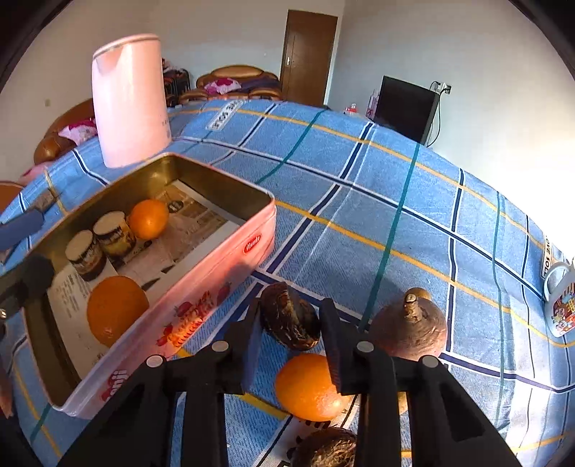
### For the log: distance between the spot at pixel (344,291) and the spot at pixel (231,87)? Use inches.
137.7 inches

### So how far is the spot at pixel (311,406) from the spot at pixel (231,402)? Use inches.
1.8 inches

### Distance of the spot at pixel (323,310) relative to the spot at pixel (214,133)? Use inches.
13.1 inches

